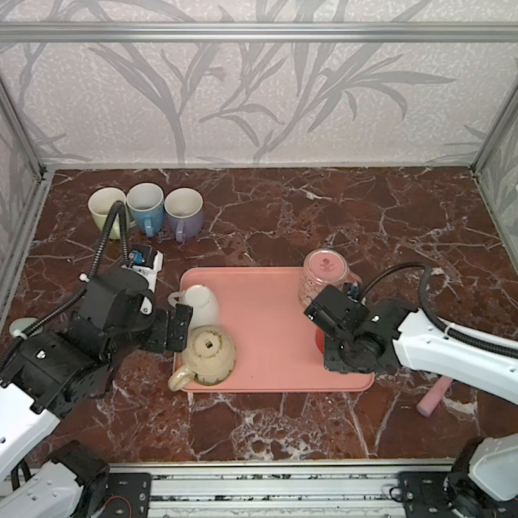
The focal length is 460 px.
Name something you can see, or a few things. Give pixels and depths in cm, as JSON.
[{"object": "lavender ceramic mug", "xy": [185, 207], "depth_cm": 108.5}, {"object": "blue polka dot mug", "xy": [145, 200], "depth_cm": 107.7}]
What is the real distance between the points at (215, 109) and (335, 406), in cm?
71.6
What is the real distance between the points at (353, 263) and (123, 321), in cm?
64.3
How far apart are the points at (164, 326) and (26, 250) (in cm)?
60.5
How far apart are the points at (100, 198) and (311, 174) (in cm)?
54.3
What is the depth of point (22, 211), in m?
1.208
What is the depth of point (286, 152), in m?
1.255
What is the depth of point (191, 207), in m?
1.082
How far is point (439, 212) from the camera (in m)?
1.156
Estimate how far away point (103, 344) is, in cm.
52.5
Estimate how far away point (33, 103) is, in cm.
112.0
